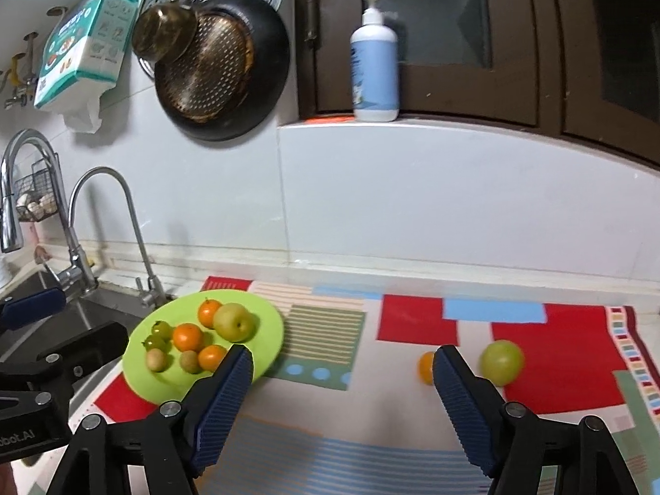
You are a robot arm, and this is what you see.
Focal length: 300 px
Can you tell me if the apple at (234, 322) is narrow enough for a gripper that opens to 70 mm? Reply YES or NO.
Answer: YES
Would a robot that picked up the sink faucet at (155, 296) and carried it to the soap bottle need to move it farther from the camera or closer to the camera?
Answer: Closer
Where is the soap bottle relative to the sink faucet in the image, left or right?
Answer: Right
Please say whether the orange at (187, 336) appears left or right of the soap bottle in the photo.
Answer: Left
What displacement of the apple at (234, 322), in camera-frame left/right, up/down and forward/back, would make it coincide with the sink faucet at (155, 296)?
Answer: 182 mm to the left, then 16 mm up, then 93 mm forward
